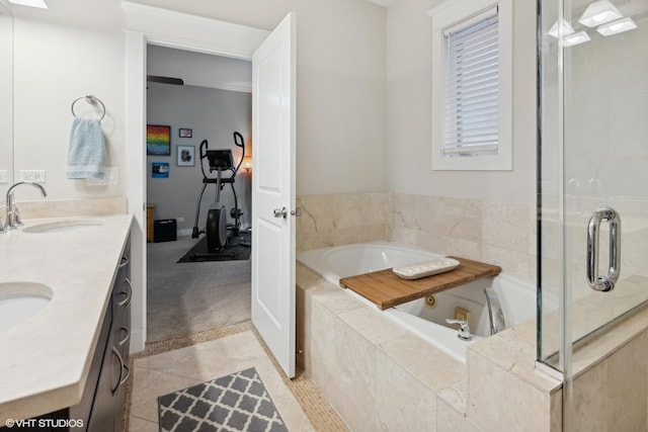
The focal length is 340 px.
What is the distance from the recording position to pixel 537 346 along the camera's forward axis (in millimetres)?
888

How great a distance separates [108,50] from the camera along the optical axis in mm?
2088

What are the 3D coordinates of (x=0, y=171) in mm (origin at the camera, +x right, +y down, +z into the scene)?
(-1760, -242, 1825)

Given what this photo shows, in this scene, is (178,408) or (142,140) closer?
(178,408)

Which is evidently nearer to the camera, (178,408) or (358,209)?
(178,408)

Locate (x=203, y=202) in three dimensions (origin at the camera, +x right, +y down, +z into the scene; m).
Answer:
(-2.31, -0.25, 6.41)

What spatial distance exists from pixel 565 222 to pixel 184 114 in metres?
6.44

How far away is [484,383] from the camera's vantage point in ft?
3.03

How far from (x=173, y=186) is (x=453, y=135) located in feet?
17.3

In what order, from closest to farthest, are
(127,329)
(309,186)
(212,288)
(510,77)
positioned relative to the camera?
(127,329), (510,77), (309,186), (212,288)

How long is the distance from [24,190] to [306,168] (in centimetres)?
176

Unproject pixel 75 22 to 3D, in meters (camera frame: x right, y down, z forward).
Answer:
(-1.48, -1.16, 2.00)

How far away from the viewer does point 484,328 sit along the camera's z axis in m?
1.97

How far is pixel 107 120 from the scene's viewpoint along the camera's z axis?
2111 millimetres

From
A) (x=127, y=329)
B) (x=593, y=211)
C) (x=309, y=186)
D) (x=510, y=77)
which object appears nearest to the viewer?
(x=593, y=211)

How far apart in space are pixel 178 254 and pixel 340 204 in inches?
122

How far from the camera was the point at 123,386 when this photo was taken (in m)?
1.32

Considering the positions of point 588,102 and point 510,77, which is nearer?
point 588,102

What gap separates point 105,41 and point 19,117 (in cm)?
67

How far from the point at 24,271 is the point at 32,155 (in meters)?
1.46

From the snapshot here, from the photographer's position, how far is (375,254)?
2762 millimetres

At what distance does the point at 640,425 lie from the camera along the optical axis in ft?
4.02

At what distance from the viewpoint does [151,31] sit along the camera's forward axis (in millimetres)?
2166
